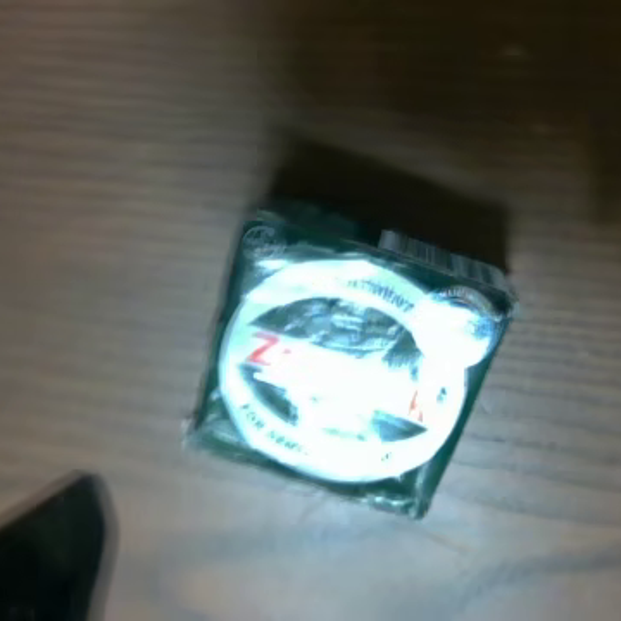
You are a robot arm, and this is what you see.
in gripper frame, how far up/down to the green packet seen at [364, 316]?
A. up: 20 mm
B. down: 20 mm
A
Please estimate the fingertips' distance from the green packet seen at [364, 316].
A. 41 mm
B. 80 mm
A
